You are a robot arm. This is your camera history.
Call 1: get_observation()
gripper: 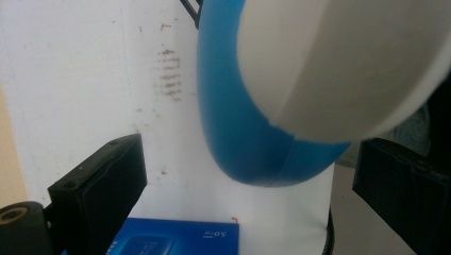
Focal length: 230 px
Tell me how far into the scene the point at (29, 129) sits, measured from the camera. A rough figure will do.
361 millimetres
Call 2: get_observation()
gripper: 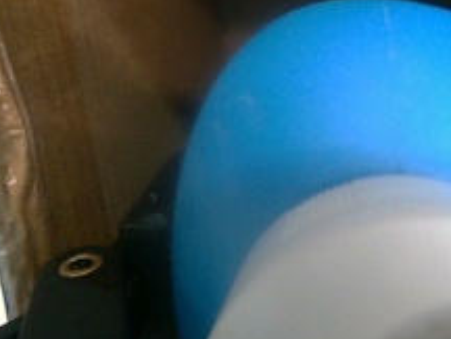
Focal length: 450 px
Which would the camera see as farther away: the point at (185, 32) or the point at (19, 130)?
the point at (185, 32)
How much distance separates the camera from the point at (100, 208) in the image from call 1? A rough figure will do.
68 millimetres
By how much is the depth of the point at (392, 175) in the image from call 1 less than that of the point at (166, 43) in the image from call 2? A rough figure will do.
59 millimetres
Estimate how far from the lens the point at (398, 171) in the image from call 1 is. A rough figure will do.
72 millimetres
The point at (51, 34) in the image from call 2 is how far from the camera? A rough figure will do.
79 millimetres
